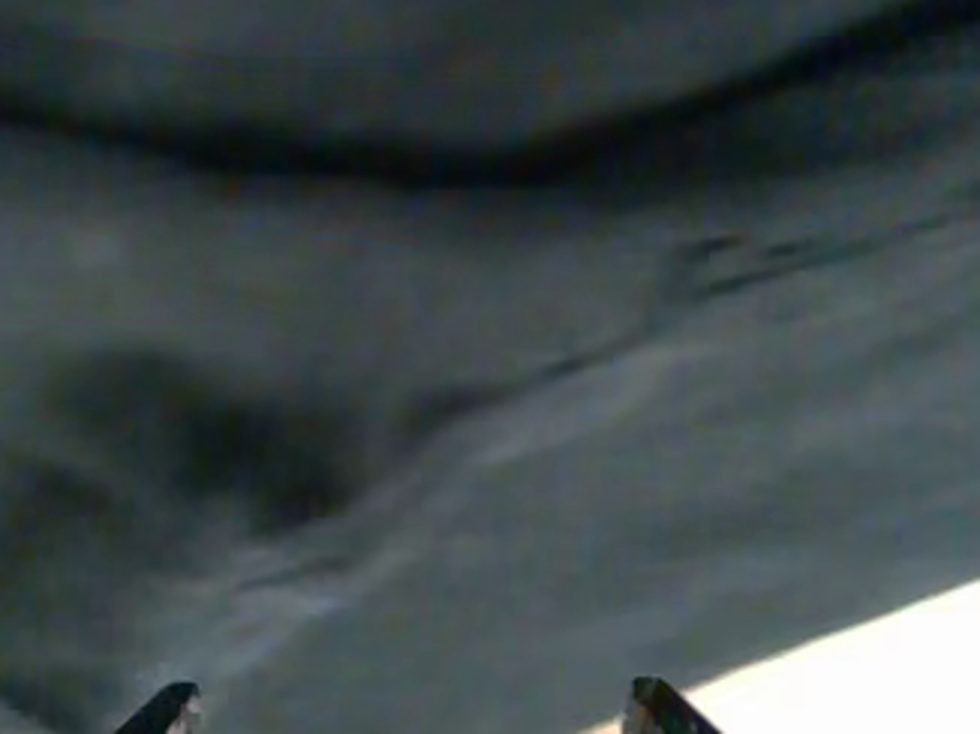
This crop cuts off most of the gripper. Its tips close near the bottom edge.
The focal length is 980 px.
> To center the black cloth located at x=392, y=290 on the gripper's axis, what sideways and vertical motion is required (centimeters)?
Go 0.3 centimeters to the left and 2.9 centimeters up.
> Along the approach direction, how far must the gripper still advance to reach the black cloth located at x=392, y=290 (centimeters)?
It's 4.4 centimeters.
